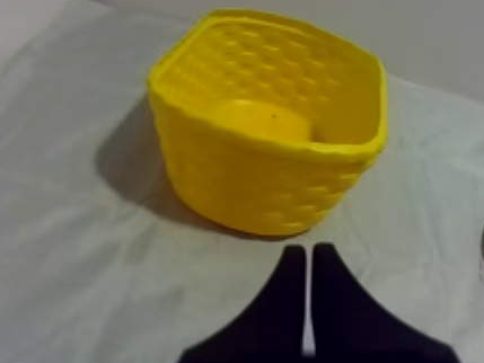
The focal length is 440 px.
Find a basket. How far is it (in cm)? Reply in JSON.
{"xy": [267, 95], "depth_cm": 51.7}
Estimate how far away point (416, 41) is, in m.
0.664
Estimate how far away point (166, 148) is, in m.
0.332
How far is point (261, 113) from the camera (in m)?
0.510
